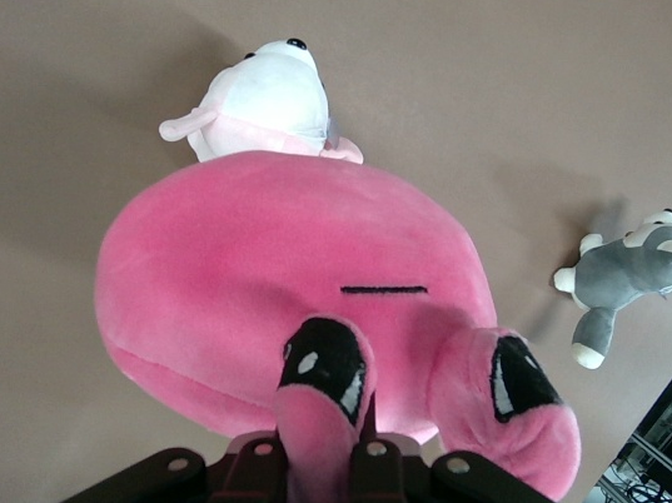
Prompt: Point to any toy.
Response: (283, 280)

Prompt: Depth reading at the spot at (302, 132)?
Response: 39.8 centimeters

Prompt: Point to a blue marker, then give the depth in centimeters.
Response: I can't tell, because I don't see any blue marker.

